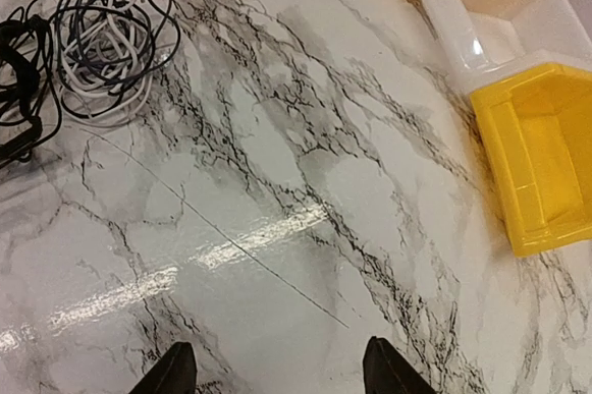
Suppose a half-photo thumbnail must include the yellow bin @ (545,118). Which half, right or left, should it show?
Right.
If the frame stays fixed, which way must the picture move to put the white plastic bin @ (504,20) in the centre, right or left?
Left.
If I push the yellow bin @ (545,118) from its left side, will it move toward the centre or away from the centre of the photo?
Away from the centre.
